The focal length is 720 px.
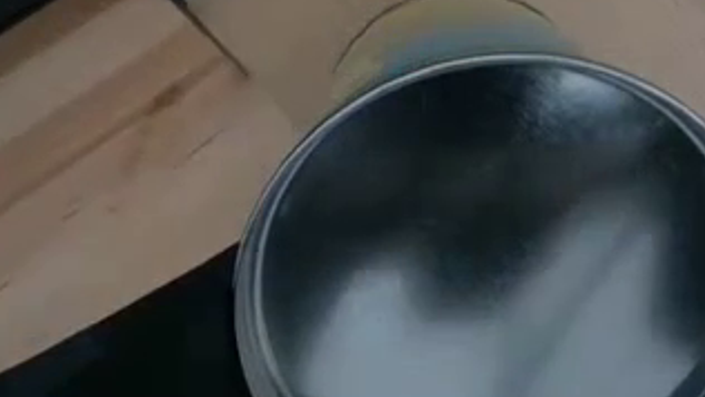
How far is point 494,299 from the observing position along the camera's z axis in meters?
0.094

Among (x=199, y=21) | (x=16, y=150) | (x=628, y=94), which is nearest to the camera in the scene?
(x=628, y=94)

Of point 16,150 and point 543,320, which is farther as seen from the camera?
point 16,150

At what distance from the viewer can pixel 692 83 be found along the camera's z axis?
0.681 feet

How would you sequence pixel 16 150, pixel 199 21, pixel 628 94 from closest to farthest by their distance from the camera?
pixel 628 94
pixel 199 21
pixel 16 150

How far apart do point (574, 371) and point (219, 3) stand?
0.147 meters

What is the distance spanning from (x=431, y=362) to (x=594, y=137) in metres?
0.037

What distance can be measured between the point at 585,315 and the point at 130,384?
2.20 inches

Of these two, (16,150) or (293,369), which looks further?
(16,150)

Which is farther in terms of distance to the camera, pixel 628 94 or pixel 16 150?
pixel 16 150

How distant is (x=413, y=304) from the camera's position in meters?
0.095

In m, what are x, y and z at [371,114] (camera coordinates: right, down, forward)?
(0.002, -0.010, 0.085)

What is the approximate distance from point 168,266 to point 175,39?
0.108 metres

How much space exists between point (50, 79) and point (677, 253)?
324 mm

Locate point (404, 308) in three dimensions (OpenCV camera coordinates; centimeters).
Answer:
(0.7, 1.4, 9.5)

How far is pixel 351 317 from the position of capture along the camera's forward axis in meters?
0.095

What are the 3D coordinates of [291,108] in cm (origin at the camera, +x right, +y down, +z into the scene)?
(-1.6, -2.5, 20.5)

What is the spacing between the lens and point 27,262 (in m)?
0.351

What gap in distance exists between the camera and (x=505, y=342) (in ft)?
0.314

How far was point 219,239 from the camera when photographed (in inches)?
14.07

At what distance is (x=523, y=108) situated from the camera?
0.084 meters

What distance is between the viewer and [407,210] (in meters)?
0.090
